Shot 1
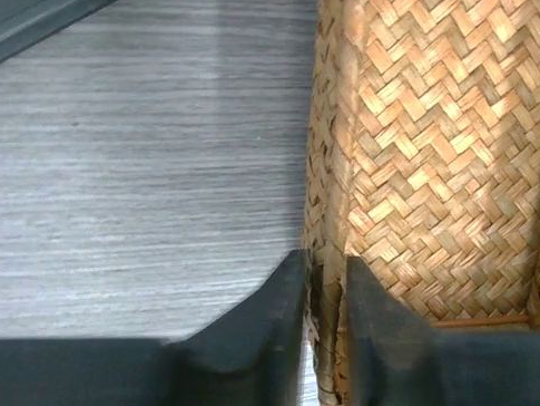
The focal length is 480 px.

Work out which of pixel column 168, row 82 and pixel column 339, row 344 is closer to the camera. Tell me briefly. pixel column 339, row 344
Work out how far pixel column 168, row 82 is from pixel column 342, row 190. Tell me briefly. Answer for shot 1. I'd say 7.5 centimetres.
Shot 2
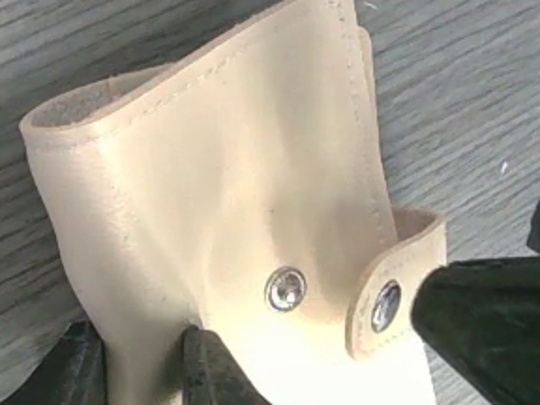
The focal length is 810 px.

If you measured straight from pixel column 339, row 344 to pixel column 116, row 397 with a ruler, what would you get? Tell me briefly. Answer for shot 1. My estimate is 11.0 centimetres.
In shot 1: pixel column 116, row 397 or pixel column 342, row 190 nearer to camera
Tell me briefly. It's pixel column 116, row 397.
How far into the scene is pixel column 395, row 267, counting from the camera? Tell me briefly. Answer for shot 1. 18.7 centimetres.
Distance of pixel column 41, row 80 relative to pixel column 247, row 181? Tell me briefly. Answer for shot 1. Roughly 7.3 centimetres.
